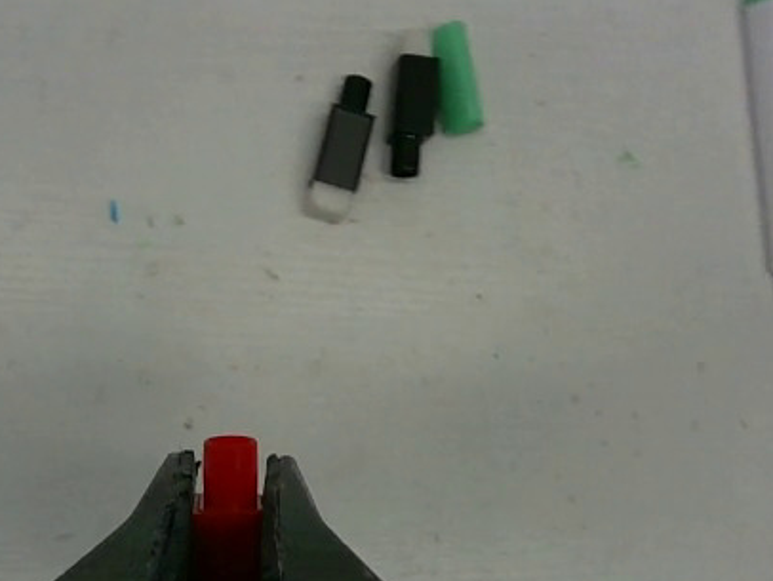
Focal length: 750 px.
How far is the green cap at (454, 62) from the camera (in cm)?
21.2
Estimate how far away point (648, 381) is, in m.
0.231
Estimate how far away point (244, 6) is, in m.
0.214
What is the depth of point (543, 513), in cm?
22.6
